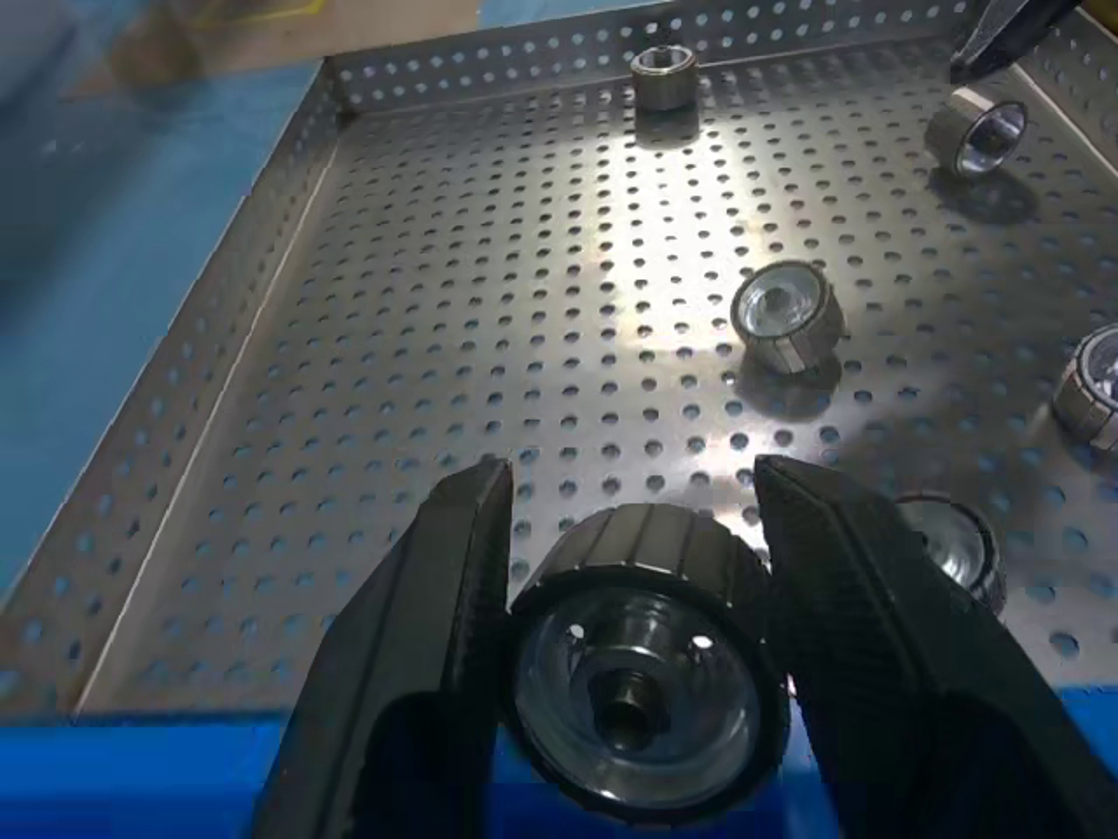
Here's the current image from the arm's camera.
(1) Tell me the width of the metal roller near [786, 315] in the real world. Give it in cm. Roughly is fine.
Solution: 3 cm.
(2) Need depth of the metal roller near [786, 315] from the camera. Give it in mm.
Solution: 238 mm.
